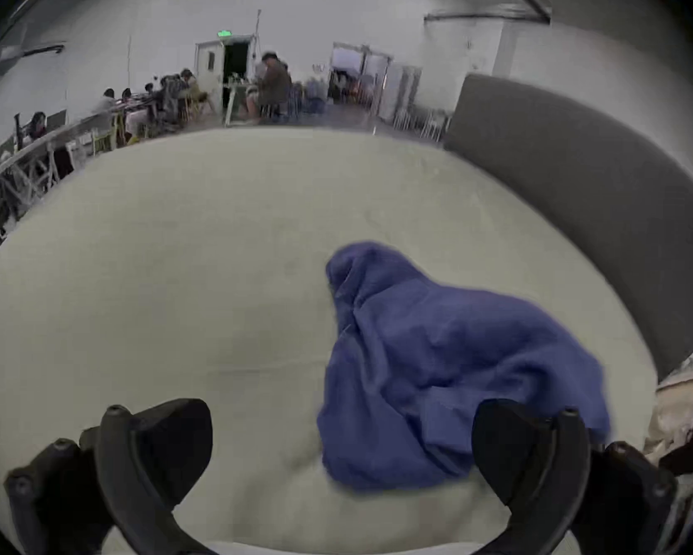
[request] how far away is the spot at (x=473, y=274) from the camera in this shot
1: 32.4 centimeters
2: 46.3 centimeters
[reply] 1
[request] From where this photo was taken, how far away is the spot at (x=356, y=367)?
1: 8.9 centimeters
2: 16.9 centimeters
3: 32.4 centimeters
4: 4.6 centimeters
[reply] 2
[request] whether the spot at (x=455, y=258) is farther from the viewer than the spot at (x=221, y=454)
1: No
2: Yes
[reply] 2
[request] How far away from the viewer does the spot at (x=426, y=99) sit?
1: 589.5 centimeters
2: 138.0 centimeters
3: 285.2 centimeters
[reply] 1
[request] If you measured straight from the spot at (x=426, y=99) to the spot at (x=473, y=274) with a ruler, what would you get?
1: 828.3 centimeters
2: 2915.8 centimeters
3: 1916.8 centimeters
4: 1260.1 centimeters
[reply] 1
